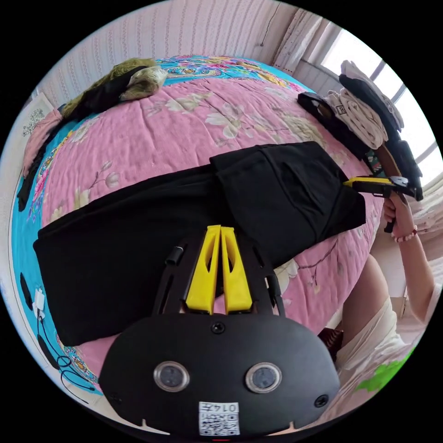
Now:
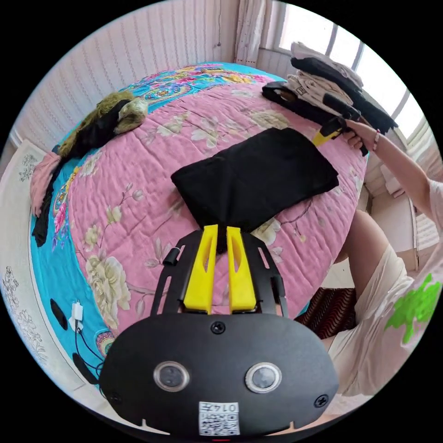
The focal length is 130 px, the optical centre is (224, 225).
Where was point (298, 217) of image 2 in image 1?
[320, 261]
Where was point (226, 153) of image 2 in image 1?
[248, 150]
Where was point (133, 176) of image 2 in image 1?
[116, 153]
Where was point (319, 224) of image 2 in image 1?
[337, 271]
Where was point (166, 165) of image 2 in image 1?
[160, 147]
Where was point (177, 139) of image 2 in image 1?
[187, 117]
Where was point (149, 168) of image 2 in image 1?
[138, 146]
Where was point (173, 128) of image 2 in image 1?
[187, 104]
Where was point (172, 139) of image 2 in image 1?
[181, 116]
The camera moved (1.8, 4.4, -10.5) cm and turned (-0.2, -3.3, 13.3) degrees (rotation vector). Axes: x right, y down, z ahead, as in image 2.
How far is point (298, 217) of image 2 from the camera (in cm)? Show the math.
Same point in image 1: (320, 261)
Lens distortion: too large to triangulate
Depth ≈ 30.2 cm
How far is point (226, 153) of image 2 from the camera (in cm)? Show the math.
Same point in image 1: (248, 150)
Lens distortion: too large to triangulate
Depth ≈ 32.7 cm
